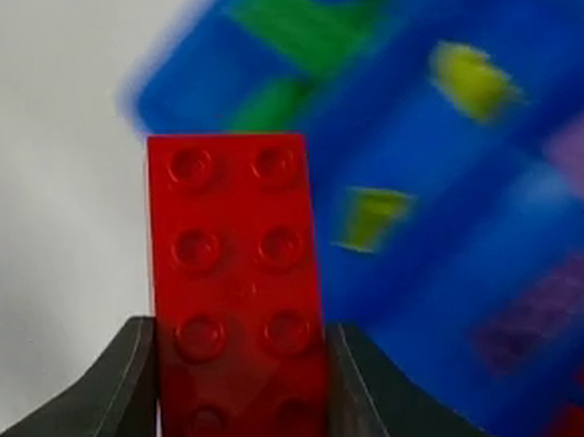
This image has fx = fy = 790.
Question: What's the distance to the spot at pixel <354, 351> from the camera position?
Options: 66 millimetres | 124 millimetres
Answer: 124 millimetres

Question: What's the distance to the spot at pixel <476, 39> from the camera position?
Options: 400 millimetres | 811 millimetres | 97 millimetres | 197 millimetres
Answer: 400 millimetres

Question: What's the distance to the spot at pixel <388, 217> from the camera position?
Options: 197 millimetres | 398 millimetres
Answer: 398 millimetres

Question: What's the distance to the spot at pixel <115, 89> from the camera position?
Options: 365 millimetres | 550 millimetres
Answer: 550 millimetres

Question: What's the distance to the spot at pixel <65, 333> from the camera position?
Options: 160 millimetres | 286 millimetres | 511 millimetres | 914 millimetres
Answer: 511 millimetres

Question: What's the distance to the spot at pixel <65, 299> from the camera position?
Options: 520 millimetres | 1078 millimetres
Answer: 520 millimetres

